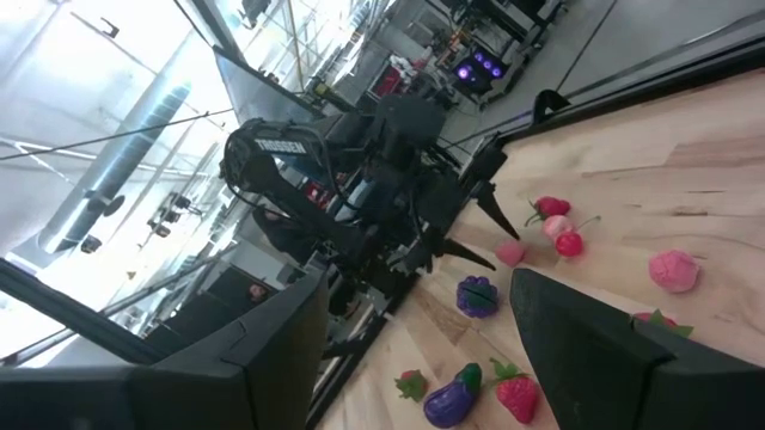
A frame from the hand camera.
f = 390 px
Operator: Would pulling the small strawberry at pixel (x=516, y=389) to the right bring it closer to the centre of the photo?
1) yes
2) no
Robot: 2
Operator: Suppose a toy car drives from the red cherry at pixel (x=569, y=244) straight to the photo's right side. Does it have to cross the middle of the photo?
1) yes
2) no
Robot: 2
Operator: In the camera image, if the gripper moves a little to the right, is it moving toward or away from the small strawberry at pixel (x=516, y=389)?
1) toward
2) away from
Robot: 1
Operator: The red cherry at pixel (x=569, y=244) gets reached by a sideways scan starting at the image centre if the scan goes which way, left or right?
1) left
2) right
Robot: 2
